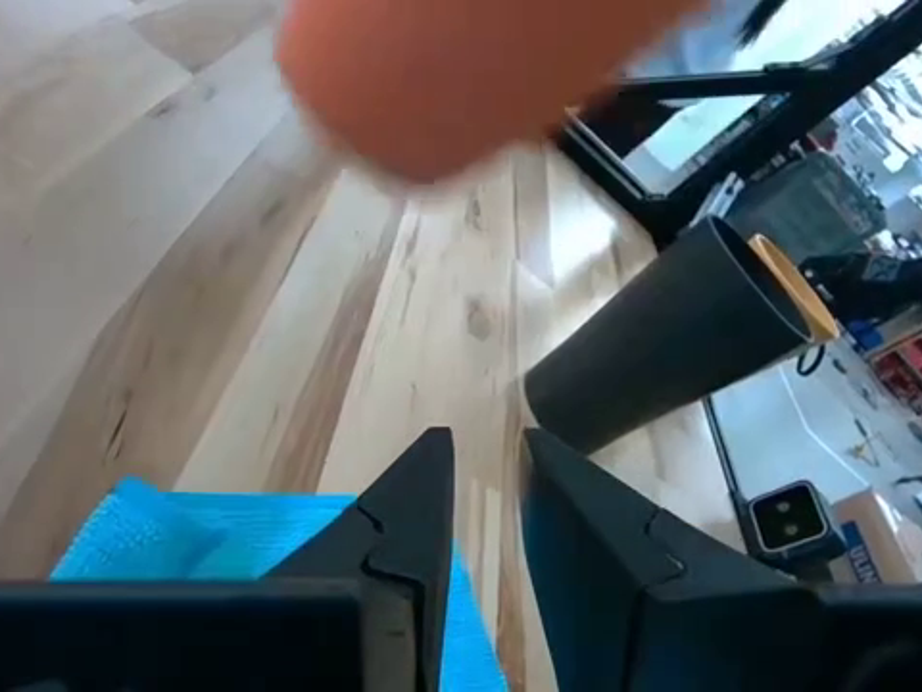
Q1. After a quarter turn to the right, which edge would the blue cloth at x=154, y=535 be closer to, the top or bottom? Format: JSON
A1. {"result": "top"}

Q2. Compared with the spot now at the image centre, does the blue cloth at x=154, y=535 slip out of the picture later or earlier when the camera turns left? Format: JSON
A2. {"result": "later"}

